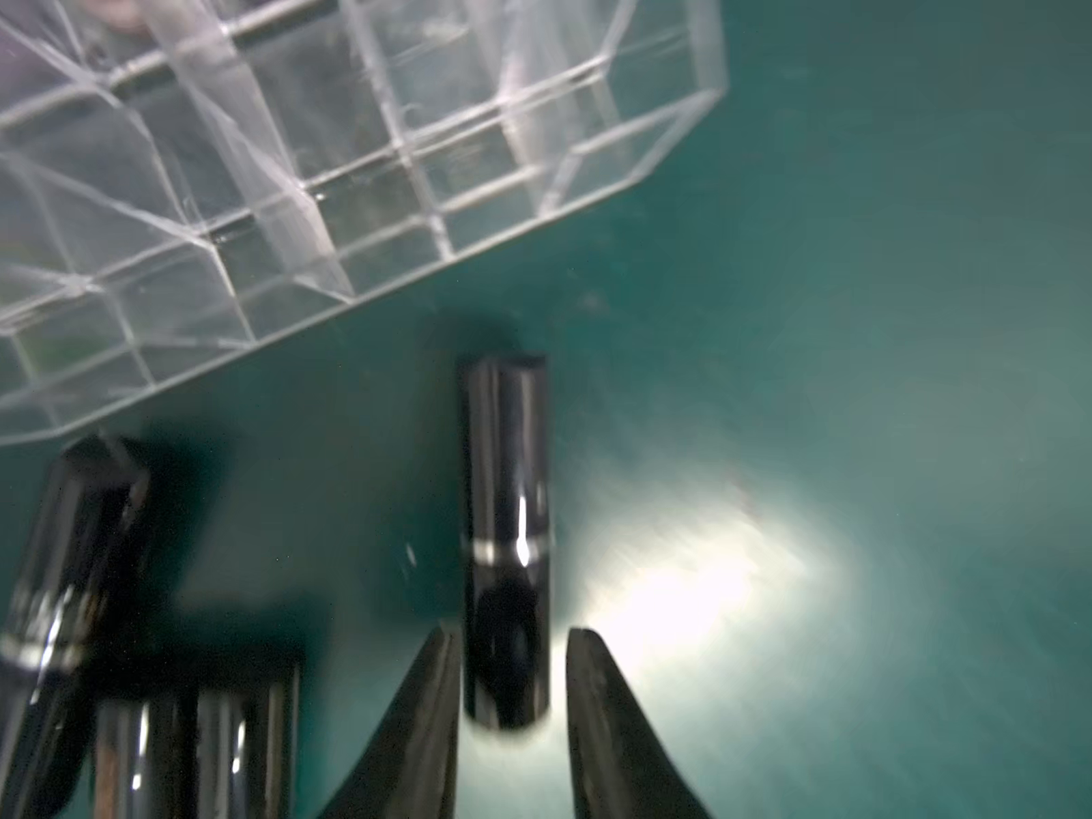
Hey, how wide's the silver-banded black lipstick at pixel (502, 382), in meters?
around 0.017m
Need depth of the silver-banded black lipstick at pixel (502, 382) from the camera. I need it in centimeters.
around 8.6cm
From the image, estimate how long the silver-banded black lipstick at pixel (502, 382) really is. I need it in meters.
around 0.068m
